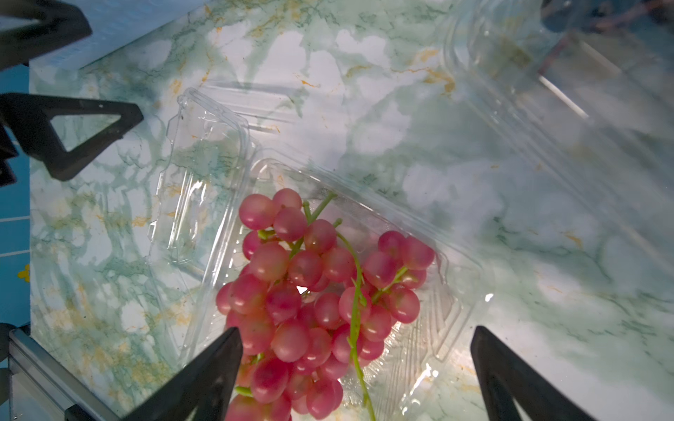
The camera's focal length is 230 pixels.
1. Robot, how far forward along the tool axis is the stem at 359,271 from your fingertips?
Something like 39 mm.
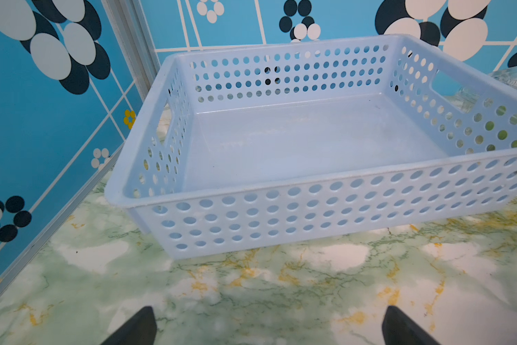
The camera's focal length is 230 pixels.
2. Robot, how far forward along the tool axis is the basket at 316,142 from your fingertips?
Something like 238 mm.
